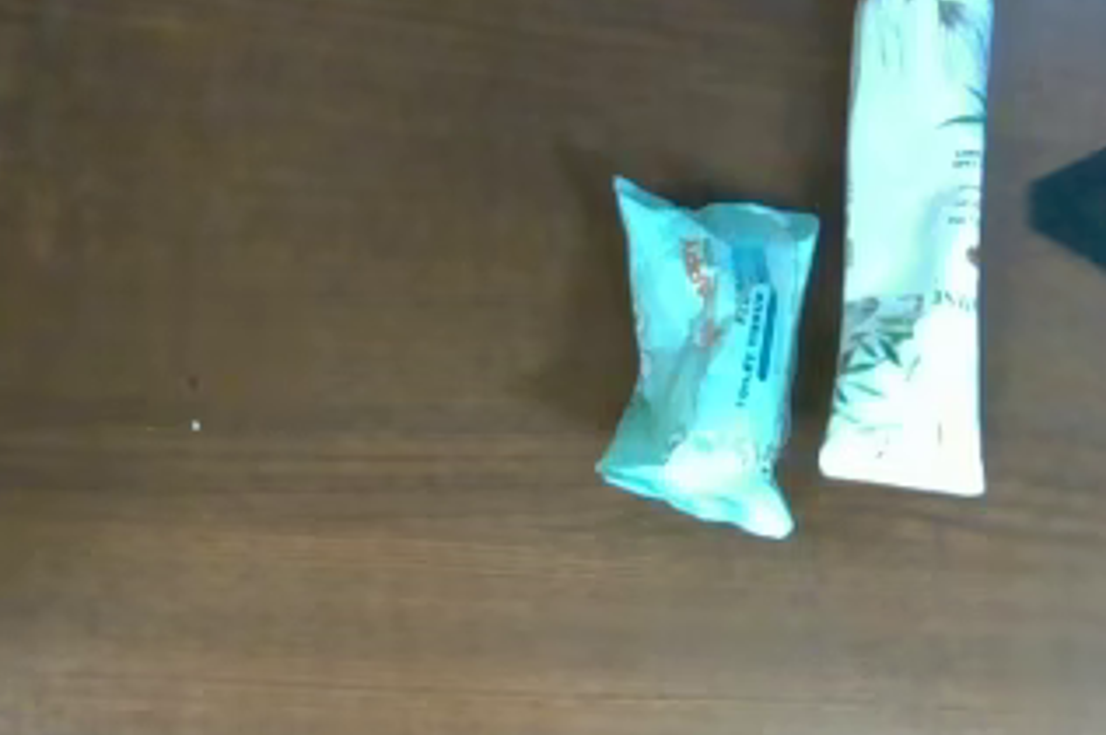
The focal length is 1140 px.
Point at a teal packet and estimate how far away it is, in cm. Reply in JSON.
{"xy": [722, 257], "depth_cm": 40.1}
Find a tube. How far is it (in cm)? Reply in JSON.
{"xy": [908, 376], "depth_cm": 40.0}
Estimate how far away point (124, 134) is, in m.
0.41
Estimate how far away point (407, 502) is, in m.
0.42
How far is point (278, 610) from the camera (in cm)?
41.6
